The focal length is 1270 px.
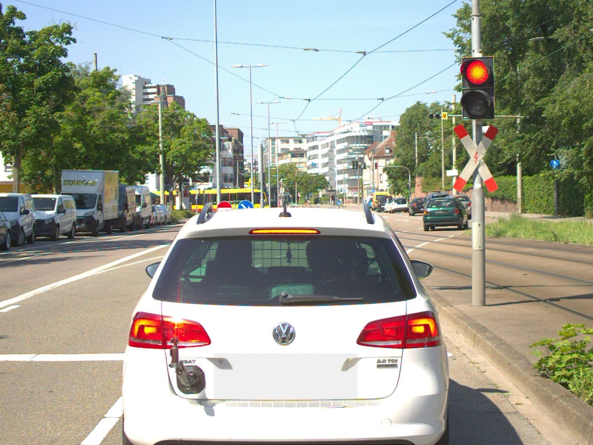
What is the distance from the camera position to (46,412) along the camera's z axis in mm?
9130

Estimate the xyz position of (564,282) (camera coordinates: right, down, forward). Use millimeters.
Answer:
(4210, 934, 19889)

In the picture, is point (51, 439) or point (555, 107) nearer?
point (51, 439)

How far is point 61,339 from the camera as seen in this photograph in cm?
1376

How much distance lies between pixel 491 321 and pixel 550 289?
4784mm

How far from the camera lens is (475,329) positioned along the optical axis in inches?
523

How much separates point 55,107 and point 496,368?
46096 millimetres

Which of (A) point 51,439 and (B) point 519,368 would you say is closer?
(A) point 51,439

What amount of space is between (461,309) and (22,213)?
32.1m

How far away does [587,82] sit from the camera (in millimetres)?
54623

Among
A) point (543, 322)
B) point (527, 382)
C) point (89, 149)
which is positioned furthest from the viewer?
point (89, 149)

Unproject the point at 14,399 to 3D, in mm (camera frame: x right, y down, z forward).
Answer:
(-2144, 1334, 9697)

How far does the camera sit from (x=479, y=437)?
8.19 meters

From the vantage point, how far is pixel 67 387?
10.2m

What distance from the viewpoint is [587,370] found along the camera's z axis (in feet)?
30.7

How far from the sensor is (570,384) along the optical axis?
30.3ft

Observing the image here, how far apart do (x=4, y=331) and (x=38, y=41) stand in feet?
148

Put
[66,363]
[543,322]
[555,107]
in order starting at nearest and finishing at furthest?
[66,363] → [543,322] → [555,107]

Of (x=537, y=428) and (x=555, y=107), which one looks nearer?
(x=537, y=428)

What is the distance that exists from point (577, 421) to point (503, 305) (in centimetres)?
777

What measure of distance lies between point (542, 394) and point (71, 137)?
60.0 meters

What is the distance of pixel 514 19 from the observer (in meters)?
59.7

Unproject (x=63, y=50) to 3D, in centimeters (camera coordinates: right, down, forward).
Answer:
(-1033, -755, 5650)
